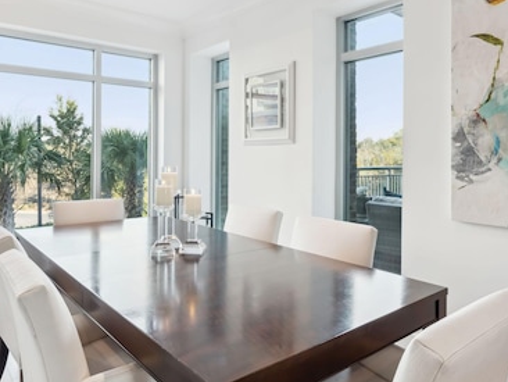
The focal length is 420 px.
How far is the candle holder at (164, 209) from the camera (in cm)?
192.6
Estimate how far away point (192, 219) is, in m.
1.919
